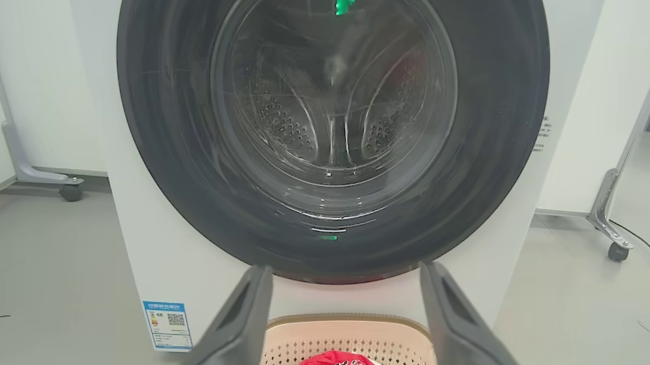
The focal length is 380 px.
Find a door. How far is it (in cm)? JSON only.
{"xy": [509, 91], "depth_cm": 43.2}
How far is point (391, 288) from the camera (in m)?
0.61
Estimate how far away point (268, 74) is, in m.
0.49
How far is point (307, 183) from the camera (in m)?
0.54
